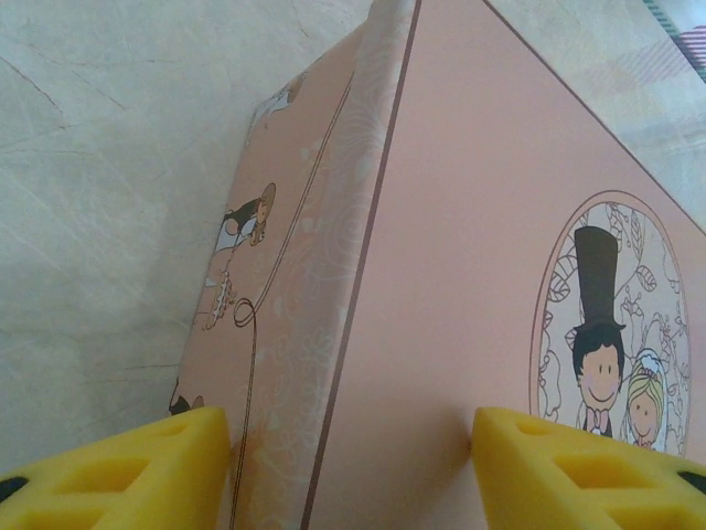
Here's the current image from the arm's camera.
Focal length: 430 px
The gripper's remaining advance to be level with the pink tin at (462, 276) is 2.0 centimeters.
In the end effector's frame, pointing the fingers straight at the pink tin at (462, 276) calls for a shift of 2.6 centimeters to the right and 2.7 centimeters up.
